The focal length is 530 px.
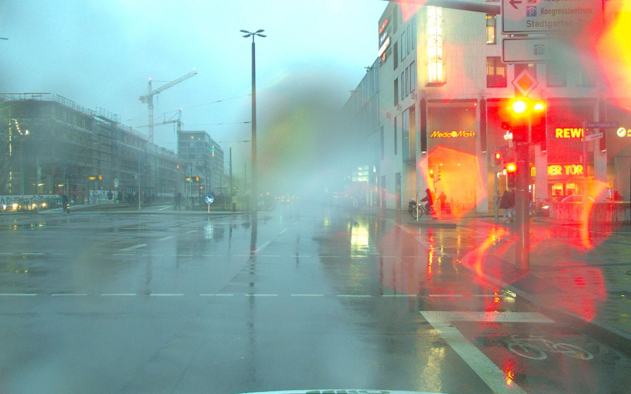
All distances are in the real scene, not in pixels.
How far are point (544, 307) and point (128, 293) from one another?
19.9 feet

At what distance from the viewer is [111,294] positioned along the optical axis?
7.84 m

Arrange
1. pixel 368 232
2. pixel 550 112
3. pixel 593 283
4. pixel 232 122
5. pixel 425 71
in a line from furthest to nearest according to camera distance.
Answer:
pixel 368 232
pixel 550 112
pixel 232 122
pixel 425 71
pixel 593 283

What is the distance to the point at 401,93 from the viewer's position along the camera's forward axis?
168ft

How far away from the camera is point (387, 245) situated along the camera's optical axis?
57562mm

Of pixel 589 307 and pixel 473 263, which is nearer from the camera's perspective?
pixel 589 307

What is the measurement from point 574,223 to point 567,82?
84.8ft

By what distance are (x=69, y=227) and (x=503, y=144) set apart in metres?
38.2

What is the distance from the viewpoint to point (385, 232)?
2227 inches

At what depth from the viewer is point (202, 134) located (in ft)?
128

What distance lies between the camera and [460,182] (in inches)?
2026

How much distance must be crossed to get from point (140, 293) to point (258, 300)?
6.15 ft

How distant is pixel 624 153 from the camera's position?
48683mm

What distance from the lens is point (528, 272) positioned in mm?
10373

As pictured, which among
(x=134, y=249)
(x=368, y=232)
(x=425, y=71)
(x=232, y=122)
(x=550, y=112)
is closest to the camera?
(x=425, y=71)

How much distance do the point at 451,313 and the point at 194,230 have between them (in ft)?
111

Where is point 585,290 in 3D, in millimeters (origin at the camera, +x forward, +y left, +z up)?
(8346, -4159, -1449)

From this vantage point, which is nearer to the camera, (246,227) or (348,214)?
(246,227)

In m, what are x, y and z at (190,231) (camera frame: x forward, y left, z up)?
(38.86, 9.52, -2.67)

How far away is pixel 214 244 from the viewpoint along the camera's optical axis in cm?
3904

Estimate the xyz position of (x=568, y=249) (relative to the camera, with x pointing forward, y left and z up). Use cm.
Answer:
(1369, -638, -136)

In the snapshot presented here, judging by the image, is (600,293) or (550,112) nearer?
(600,293)

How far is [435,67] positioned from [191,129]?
1187 inches
